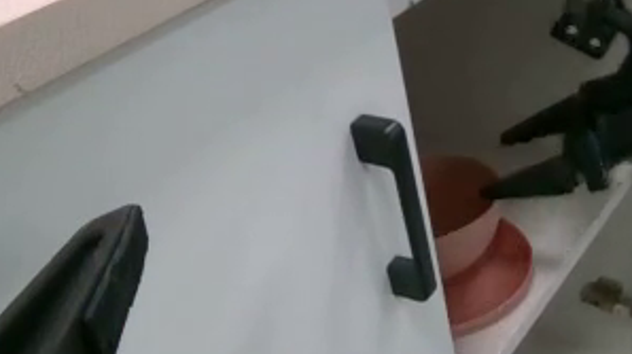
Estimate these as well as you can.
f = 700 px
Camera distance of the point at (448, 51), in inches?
30.5
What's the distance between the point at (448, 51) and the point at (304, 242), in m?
0.520
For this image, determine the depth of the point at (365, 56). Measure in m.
0.319
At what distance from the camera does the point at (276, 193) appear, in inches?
11.3
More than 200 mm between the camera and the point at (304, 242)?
yep
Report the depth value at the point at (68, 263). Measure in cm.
10.9
